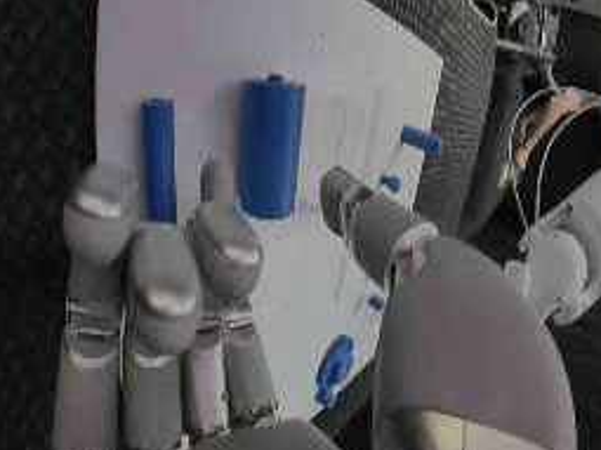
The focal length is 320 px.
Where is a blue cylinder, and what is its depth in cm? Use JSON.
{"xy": [272, 109], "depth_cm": 15.2}
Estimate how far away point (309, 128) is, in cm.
20.7
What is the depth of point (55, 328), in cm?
13.1
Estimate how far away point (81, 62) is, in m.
0.108
